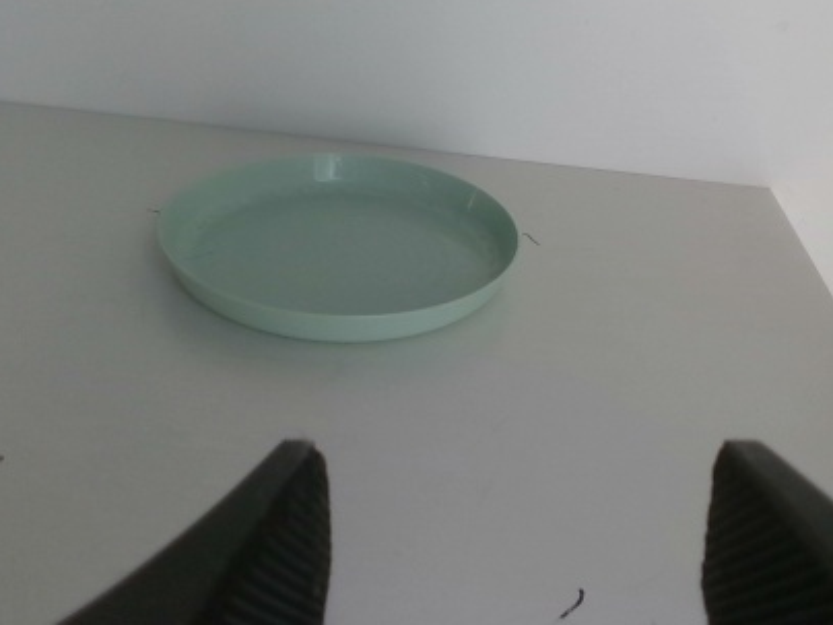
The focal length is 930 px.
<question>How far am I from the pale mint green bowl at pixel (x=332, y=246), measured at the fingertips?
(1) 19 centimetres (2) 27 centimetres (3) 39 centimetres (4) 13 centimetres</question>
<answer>(3)</answer>
